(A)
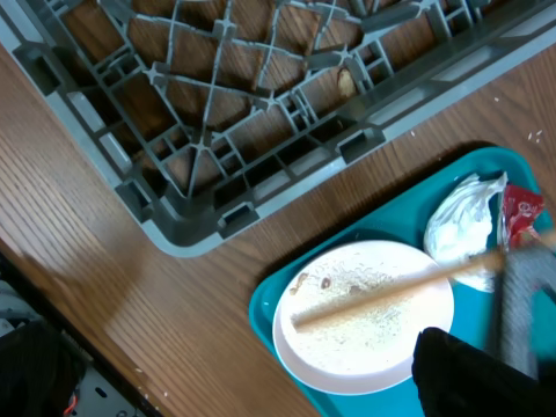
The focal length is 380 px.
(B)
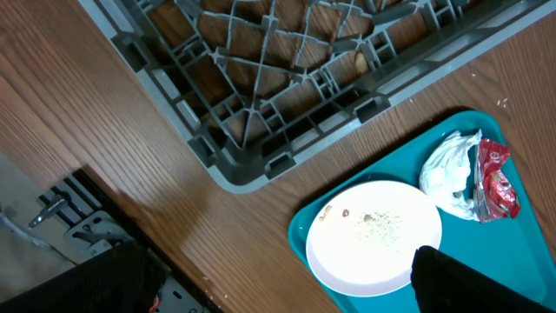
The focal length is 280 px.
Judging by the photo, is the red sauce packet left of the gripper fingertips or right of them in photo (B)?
right
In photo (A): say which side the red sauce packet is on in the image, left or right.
right
